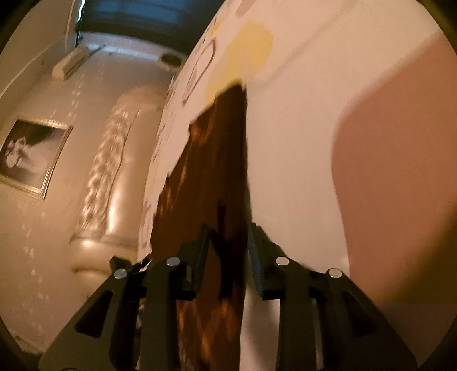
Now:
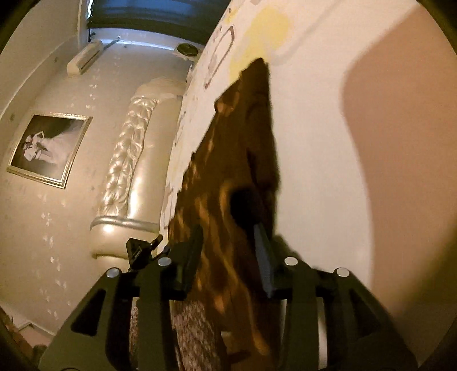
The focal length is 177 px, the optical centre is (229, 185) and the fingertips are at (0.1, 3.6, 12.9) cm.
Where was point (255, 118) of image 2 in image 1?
[226, 153]
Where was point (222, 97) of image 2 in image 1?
[196, 122]
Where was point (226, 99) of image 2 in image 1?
[200, 124]
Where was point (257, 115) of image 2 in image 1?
[228, 150]
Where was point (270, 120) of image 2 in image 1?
[244, 153]
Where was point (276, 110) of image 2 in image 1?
[251, 143]
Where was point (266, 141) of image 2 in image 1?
[236, 183]
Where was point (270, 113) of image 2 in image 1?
[245, 144]
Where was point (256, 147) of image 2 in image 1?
[226, 188]
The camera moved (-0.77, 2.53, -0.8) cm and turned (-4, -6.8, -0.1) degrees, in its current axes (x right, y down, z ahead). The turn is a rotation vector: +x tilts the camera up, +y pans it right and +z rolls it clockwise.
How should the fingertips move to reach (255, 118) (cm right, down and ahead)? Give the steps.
Match in image 1: (226, 153)
Lens distortion: too large to triangulate
Depth ≈ 16.6 cm
Right of the camera ≈ 2.6 cm
Down from the camera ≈ -6.7 cm
Offset = (right, down, depth) - fingertips = (2.6, -6.7, 16.6) - (0.1, 3.6, 12.9) = (2.5, -10.3, 3.7) cm
If I closed now, would that point be between the fingertips? no
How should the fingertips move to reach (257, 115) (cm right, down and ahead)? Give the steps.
Match in image 1: (228, 150)
Lens distortion: too large to triangulate
Depth ≈ 16.7 cm
Right of the camera ≈ 2.8 cm
Down from the camera ≈ -7.1 cm
Offset = (right, down, depth) - fingertips = (2.8, -7.1, 16.7) - (0.1, 3.6, 12.9) = (2.7, -10.7, 3.8) cm
If I closed now, would that point be between the fingertips? no
